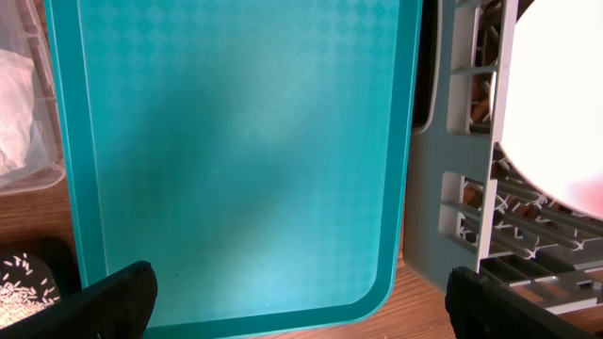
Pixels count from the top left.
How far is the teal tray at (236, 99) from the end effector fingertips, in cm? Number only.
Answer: 21.5
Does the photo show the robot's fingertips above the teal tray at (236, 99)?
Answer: no
